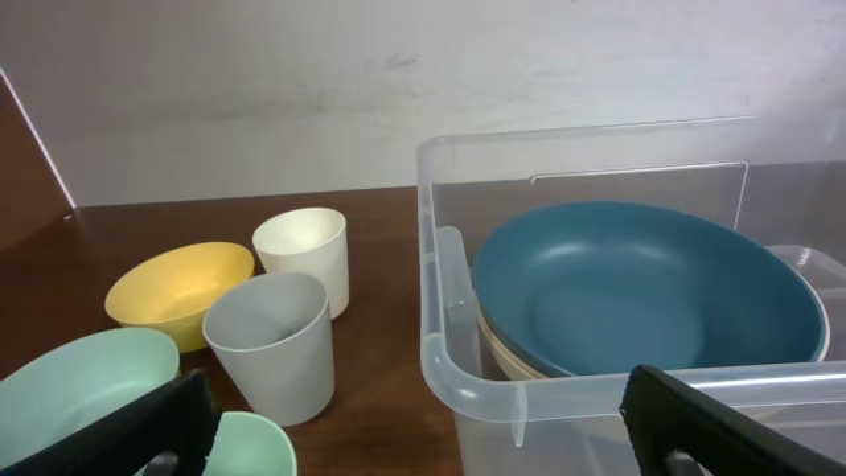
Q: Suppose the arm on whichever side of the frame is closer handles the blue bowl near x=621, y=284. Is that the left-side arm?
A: no
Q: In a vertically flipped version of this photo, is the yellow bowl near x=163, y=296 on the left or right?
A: left
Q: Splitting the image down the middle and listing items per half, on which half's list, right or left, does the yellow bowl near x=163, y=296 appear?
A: left
